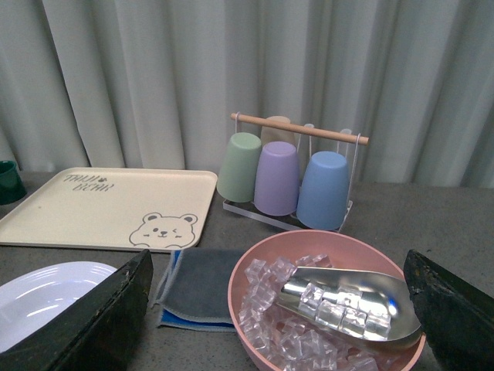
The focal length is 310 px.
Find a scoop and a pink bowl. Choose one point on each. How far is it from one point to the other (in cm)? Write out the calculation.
Scoop: at (383, 294), depth ≈ 31.6 cm
Pink bowl: at (347, 253), depth ≈ 39.4 cm
Offset in the image plane ≈ 2.9 cm
Depth offset = 39.4 - 31.6 = 7.8 cm
Distance = sqrt(offset in the image plane^2 + depth offset^2) = sqrt(2.9^2 + 7.8^2) = 8.3 cm
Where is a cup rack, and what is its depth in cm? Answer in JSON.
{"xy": [245, 209], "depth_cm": 60.4}
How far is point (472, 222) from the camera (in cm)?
58.3
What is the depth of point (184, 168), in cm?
75.6
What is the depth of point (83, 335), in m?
0.07
